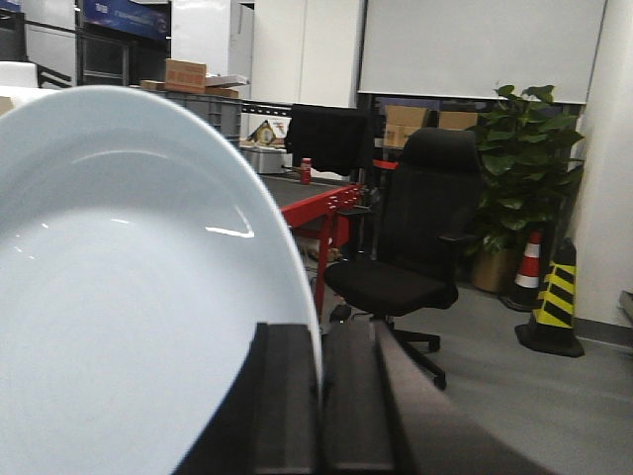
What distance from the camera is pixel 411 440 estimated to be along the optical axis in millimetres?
73

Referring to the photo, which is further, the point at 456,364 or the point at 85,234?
the point at 456,364

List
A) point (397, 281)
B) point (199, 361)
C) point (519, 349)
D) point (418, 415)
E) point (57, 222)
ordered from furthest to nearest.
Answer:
point (519, 349) > point (397, 281) > point (57, 222) > point (199, 361) > point (418, 415)

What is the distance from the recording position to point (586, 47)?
3223mm

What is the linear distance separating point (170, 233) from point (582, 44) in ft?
12.231

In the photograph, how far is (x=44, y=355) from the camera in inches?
6.84

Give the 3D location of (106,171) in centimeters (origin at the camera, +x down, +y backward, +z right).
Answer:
(-1.8, -18.5, -7.8)

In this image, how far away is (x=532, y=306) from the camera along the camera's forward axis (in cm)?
301.3

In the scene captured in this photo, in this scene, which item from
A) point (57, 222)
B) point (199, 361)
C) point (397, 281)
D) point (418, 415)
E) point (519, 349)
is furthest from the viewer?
point (519, 349)

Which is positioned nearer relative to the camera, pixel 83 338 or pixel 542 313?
pixel 83 338

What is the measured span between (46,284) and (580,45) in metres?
3.753

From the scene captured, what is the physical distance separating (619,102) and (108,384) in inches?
114.88

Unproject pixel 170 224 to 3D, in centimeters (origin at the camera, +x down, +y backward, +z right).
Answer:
(0.1, -17.7, -5.2)

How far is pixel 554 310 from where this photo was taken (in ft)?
8.329

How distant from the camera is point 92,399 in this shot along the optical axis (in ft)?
0.543

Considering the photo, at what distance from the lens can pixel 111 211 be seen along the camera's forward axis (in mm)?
186

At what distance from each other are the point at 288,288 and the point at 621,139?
2.881m

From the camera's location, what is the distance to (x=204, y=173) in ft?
0.556

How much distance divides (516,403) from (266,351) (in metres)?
2.255

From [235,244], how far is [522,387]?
234.5cm

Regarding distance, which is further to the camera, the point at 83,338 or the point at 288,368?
the point at 83,338

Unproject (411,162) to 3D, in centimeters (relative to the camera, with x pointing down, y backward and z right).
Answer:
(-28.0, -239.0, 47.3)

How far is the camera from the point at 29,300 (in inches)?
7.08
